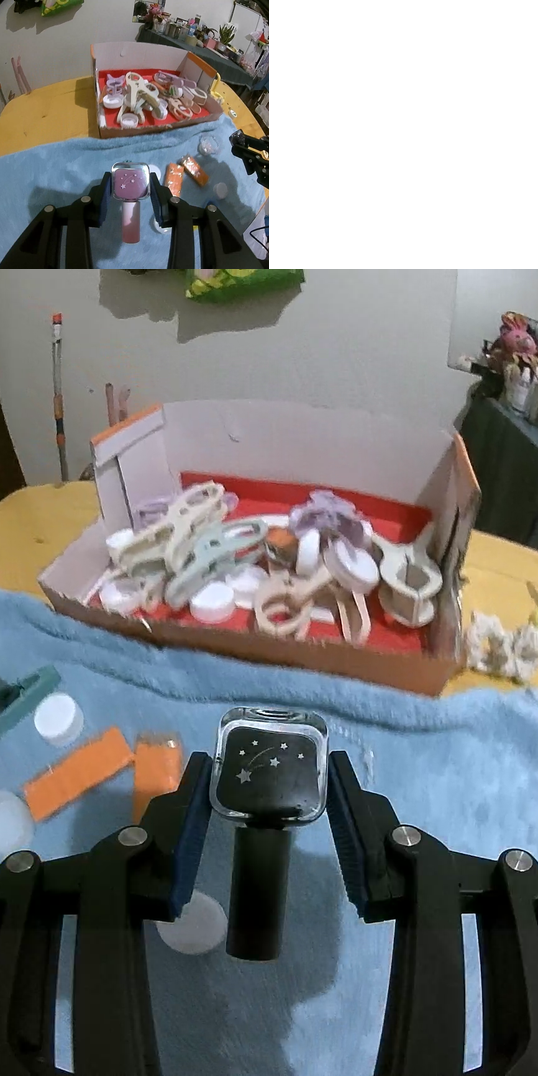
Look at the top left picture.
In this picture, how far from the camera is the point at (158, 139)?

Approximately 8.6 in.

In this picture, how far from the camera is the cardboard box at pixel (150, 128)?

Approximately 7.9 in.

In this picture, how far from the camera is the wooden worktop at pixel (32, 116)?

Approximately 9.3 in.

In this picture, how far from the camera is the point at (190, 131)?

Approximately 9.0 in.

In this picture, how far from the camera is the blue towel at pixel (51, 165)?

Approximately 6.7 in.

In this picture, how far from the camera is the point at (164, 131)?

Approximately 8.8 in.

